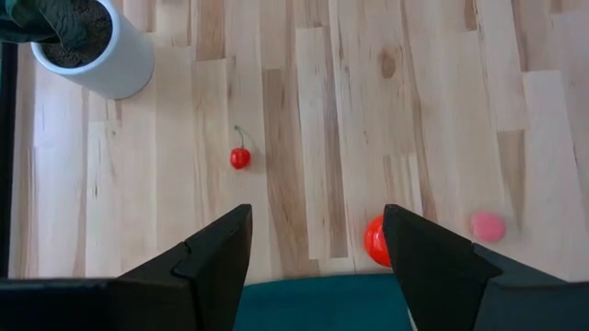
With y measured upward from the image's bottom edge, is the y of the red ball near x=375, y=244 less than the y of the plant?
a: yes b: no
a

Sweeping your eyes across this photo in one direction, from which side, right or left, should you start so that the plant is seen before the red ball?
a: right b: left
b

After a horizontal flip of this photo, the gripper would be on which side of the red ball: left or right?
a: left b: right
b

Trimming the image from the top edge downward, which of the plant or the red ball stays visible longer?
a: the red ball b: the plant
a

